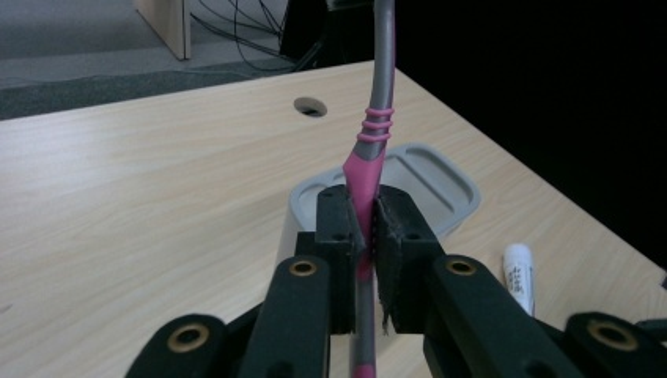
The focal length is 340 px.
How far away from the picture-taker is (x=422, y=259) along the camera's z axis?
2.96 inches

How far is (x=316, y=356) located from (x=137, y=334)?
24.7 centimetres

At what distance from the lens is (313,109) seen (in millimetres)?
516

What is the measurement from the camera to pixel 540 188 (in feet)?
1.688

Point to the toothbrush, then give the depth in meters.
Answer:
(365, 169), 0.094 meters

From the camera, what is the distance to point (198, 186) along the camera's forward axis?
1.123ft

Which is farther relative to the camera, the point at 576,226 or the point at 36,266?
the point at 576,226

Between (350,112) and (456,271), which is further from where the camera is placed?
(350,112)

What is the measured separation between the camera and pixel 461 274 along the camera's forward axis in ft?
0.221

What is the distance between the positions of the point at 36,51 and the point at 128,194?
152.9 cm

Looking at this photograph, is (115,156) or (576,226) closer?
(115,156)

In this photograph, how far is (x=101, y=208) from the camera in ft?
0.972

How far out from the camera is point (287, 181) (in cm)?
38.0

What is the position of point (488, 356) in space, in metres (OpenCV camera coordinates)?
(0.022, 0.024, 0.048)

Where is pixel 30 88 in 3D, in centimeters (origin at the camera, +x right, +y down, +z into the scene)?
(-107.5, -35.5, 120.2)

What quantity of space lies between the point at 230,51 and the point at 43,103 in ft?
2.723

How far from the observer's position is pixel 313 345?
5.1cm

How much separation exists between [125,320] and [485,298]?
265 millimetres
